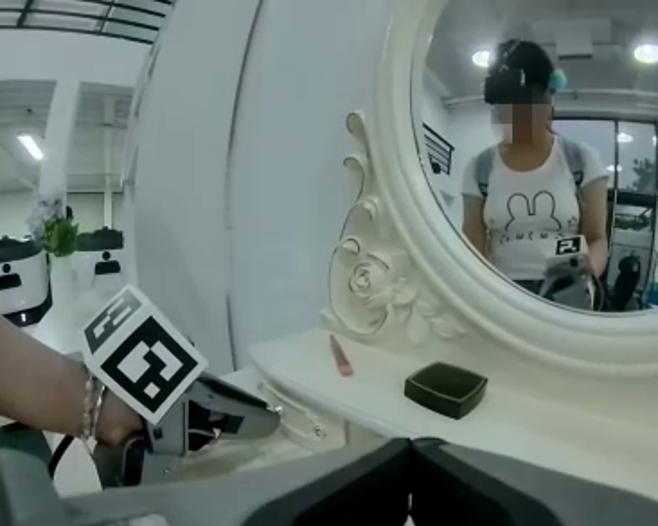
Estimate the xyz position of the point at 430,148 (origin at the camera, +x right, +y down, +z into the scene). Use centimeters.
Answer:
(11.9, -14.8, 31.5)

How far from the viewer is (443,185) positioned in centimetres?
30.1

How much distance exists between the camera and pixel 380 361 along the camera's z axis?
312mm

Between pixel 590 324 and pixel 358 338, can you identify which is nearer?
pixel 590 324

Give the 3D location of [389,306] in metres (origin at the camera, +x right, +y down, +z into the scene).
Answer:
(0.074, 0.054, 0.332)

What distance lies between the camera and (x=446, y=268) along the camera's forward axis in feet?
0.850

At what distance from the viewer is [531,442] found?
0.144 meters

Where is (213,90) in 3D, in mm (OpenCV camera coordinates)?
(-352, -492, 744)

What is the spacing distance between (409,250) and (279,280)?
0.378 metres

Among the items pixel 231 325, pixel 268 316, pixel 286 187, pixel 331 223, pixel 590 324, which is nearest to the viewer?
pixel 590 324

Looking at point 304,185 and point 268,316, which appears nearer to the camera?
point 304,185

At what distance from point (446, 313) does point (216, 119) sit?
2.697ft

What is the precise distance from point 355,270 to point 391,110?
0.209m

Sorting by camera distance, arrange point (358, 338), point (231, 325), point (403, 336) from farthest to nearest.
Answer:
point (231, 325)
point (358, 338)
point (403, 336)

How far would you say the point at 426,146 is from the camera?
0.317 meters

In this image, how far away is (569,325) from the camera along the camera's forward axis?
16.6 centimetres

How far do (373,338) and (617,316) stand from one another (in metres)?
0.291

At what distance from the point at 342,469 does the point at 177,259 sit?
2.616 feet

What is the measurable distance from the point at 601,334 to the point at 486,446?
137 mm

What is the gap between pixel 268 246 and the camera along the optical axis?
2.115ft

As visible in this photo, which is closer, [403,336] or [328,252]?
[403,336]

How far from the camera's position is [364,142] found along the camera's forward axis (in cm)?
35.4

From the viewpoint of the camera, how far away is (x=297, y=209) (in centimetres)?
55.0
